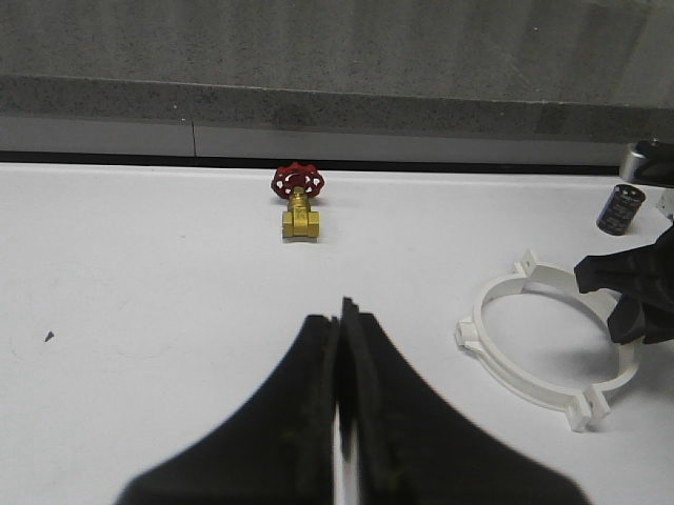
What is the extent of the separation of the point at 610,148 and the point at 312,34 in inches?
15.23

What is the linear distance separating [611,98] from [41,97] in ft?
1.941

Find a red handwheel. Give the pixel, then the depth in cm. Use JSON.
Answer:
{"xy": [298, 176], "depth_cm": 50.6}

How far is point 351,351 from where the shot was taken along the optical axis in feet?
0.337

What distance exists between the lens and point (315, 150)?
58.1cm

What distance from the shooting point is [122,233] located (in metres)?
0.472

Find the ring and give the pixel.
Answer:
[506, 363]

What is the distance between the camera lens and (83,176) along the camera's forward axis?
53.4 cm

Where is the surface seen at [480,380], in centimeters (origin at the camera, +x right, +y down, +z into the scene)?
(10.6, 11.3, 38.6)

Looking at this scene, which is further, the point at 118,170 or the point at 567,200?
the point at 567,200

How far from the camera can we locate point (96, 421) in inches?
13.08

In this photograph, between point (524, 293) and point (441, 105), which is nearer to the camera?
point (524, 293)

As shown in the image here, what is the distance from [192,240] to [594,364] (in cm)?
35.4

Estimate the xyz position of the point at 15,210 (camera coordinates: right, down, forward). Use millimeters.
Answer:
(-298, -17, 482)

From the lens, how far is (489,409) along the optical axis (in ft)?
1.205

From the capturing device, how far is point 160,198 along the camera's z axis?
518mm

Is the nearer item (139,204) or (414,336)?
(414,336)

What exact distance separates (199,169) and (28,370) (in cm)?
27.0

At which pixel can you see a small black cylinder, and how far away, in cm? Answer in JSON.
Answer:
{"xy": [622, 206], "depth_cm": 52.4}

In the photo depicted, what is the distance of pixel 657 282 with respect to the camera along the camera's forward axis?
332mm
